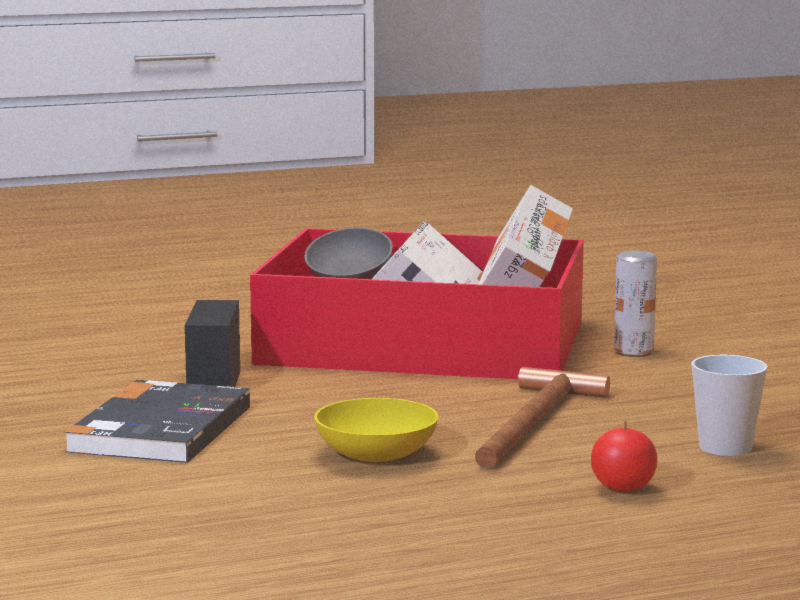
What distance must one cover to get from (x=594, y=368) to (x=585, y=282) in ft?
1.58

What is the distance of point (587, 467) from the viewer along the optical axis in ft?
6.67

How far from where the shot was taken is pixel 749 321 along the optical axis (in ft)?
8.68

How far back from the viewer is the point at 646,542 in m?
1.82

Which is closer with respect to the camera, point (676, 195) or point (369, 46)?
point (676, 195)

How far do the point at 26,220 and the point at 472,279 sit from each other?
1.11 m

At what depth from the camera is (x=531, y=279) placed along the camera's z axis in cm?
241.3

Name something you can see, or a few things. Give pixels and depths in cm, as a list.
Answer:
- cup (727, 402): 204.8 cm
- bowl (349, 253): 259.2 cm

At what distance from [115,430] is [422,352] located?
464mm

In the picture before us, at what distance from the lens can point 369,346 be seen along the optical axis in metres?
2.39

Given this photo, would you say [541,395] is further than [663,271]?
No

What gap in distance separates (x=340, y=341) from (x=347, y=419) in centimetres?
28.9

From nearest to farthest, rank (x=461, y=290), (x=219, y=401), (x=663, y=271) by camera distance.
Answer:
(x=219, y=401) < (x=461, y=290) < (x=663, y=271)

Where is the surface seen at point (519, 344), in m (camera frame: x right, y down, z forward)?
(0.151, 0.056, 2.350)

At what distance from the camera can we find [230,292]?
280.9 cm

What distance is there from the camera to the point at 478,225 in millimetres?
3296

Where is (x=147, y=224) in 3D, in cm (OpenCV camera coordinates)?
(-44.7, -13.4, 330.0)

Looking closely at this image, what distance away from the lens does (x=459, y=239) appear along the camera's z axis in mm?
2637
